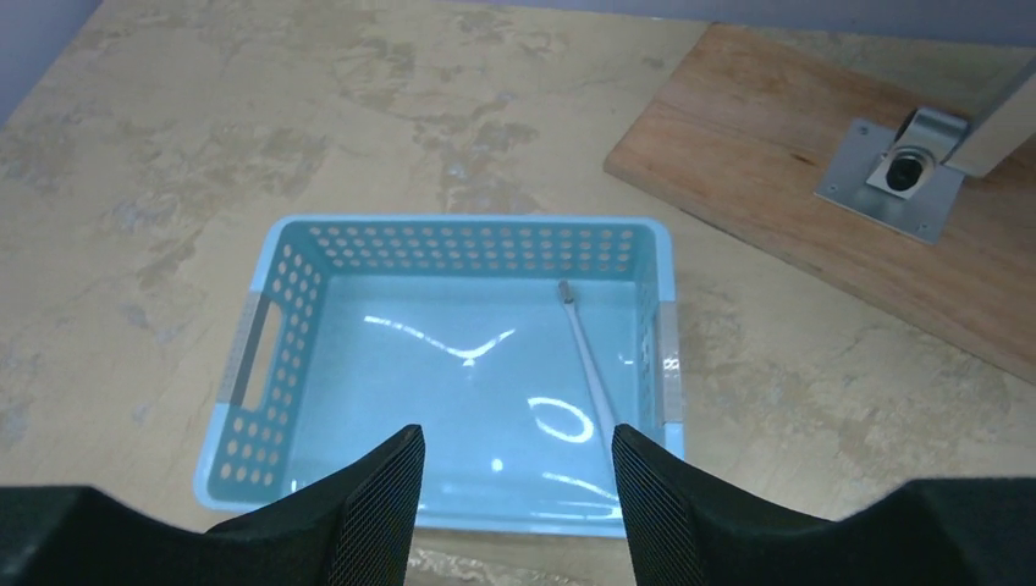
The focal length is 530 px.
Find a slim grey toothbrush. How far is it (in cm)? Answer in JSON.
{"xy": [602, 412], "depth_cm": 39.6}
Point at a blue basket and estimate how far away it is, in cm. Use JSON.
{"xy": [422, 336], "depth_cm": 43.9}
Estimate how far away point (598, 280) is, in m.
0.446
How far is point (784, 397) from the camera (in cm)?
39.7
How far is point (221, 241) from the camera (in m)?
0.500
